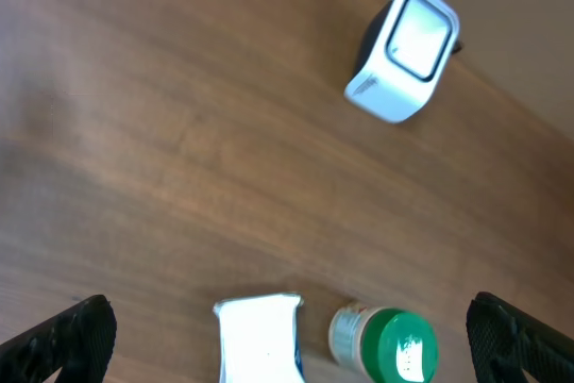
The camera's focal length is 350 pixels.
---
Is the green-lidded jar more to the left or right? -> right
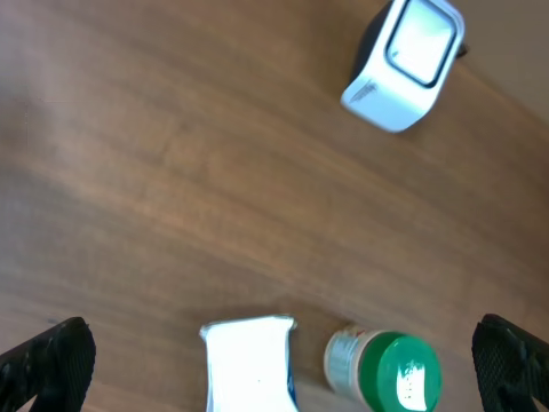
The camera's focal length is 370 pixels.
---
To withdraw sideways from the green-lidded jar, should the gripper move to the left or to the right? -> left
